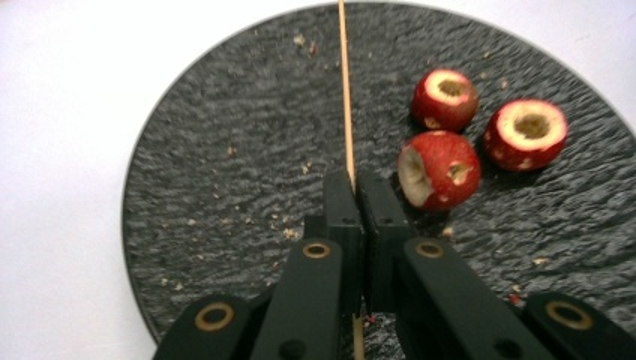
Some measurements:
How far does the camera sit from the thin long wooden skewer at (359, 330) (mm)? 89
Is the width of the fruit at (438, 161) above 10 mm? yes
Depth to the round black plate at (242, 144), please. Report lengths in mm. 144
